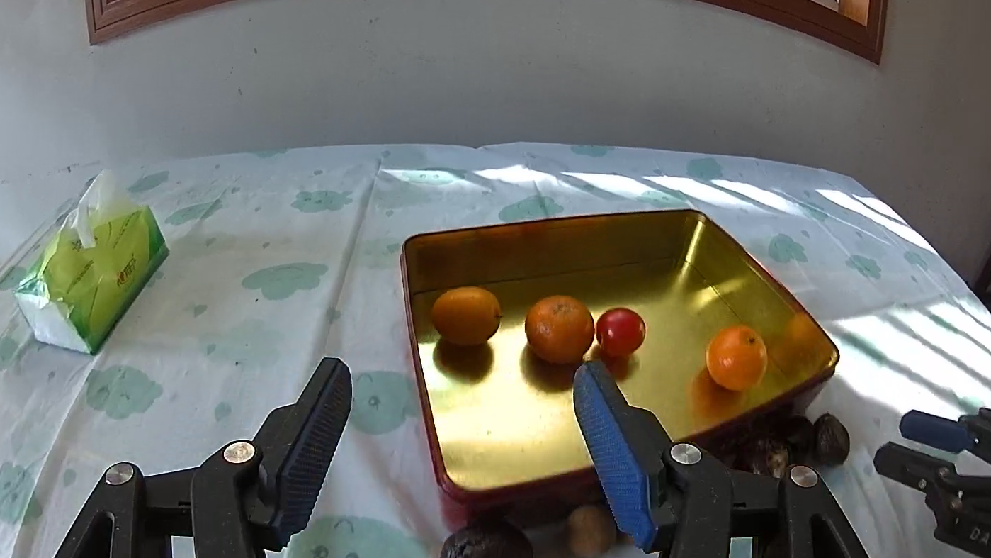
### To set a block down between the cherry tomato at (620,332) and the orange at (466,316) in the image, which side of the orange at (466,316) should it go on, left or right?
right

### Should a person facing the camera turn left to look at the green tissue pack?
no

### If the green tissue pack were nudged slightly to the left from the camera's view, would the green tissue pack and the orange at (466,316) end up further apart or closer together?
further apart

